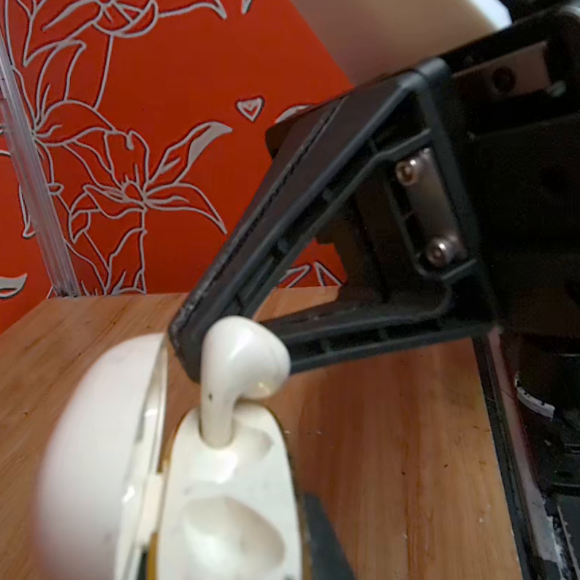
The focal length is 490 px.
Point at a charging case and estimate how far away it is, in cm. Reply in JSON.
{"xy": [205, 508], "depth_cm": 7.0}
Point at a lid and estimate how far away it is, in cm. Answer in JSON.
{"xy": [98, 469], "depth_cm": 6.7}
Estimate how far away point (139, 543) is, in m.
0.067
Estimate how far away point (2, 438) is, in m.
0.555
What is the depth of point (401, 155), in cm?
12.8
